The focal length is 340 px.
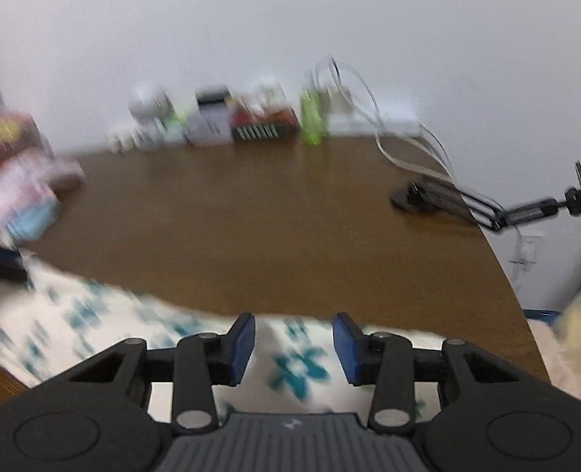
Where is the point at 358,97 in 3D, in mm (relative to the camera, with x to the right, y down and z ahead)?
(125, -257, 584)

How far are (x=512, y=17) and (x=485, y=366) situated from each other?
69.6cm

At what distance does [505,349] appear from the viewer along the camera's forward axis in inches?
7.43

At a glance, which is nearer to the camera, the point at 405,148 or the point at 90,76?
the point at 405,148

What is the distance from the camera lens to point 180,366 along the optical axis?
7.7cm

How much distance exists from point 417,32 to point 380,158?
11.01 inches

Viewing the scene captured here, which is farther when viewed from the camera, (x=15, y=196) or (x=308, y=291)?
(x=15, y=196)

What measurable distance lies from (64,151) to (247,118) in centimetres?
59.9

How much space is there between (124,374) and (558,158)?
0.832m

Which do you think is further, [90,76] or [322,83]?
[90,76]

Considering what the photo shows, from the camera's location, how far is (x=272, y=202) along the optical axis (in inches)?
15.55

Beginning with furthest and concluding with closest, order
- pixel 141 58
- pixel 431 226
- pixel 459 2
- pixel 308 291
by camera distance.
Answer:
pixel 141 58 > pixel 459 2 > pixel 431 226 > pixel 308 291

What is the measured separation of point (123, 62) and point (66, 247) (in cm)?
51.4

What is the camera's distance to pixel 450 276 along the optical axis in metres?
0.259

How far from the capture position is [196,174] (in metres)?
0.499

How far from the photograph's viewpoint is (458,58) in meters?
0.523

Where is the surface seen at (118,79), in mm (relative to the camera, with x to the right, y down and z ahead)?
(-404, -367, 664)

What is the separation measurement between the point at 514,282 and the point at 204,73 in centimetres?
91.5

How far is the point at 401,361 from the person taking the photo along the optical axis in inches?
3.16

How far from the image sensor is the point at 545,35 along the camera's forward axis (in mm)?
440

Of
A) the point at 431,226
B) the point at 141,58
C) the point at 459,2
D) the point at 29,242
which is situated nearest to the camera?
the point at 431,226

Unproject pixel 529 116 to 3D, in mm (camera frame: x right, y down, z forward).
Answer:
(492, -248, 542)

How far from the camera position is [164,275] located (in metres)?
0.294
